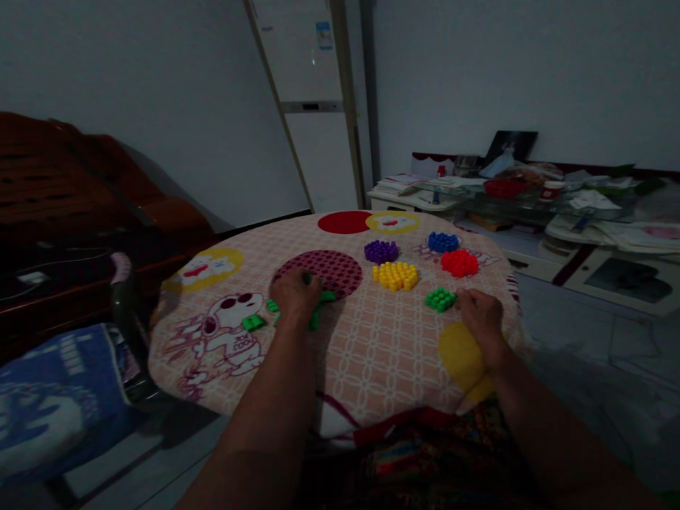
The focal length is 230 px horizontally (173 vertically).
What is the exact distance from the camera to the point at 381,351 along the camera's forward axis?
0.357 m

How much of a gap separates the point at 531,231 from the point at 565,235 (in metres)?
0.433

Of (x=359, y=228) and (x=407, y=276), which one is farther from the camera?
(x=359, y=228)

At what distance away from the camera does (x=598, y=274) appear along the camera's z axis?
2.545 feet

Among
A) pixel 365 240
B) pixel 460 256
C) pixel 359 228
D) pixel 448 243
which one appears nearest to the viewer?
pixel 460 256

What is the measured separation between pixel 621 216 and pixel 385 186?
1.140m

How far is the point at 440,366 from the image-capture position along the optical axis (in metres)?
0.317

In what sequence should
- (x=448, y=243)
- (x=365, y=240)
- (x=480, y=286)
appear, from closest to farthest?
1. (x=480, y=286)
2. (x=448, y=243)
3. (x=365, y=240)

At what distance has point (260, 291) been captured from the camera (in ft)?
1.817

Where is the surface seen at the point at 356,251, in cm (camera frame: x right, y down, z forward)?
(5.0, -1.1, 64.7)

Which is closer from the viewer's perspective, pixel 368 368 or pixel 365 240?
pixel 368 368

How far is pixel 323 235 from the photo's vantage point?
783 mm

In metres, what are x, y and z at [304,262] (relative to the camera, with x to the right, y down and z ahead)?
(-0.090, 0.029, 0.638)

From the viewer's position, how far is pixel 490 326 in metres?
0.305

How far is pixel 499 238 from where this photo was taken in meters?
1.135

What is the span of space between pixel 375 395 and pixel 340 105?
5.656 feet

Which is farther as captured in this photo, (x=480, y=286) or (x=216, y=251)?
(x=216, y=251)

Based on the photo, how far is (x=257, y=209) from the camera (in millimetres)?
1880

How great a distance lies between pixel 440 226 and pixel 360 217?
0.301m

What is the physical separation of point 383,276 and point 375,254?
11.3 centimetres

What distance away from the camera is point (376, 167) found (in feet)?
6.164

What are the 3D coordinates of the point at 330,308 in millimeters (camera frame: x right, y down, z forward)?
(-16, 144, 465)

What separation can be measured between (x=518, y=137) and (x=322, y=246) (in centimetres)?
122.3
